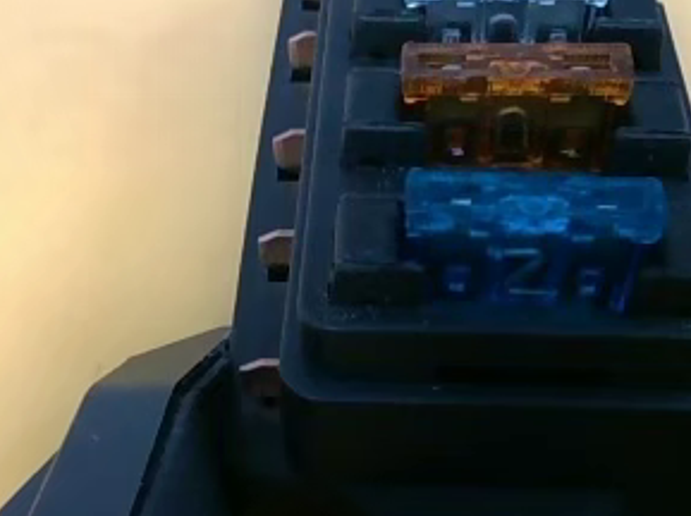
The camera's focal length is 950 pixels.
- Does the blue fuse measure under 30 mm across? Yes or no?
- Yes.
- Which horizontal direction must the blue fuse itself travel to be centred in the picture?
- Left.
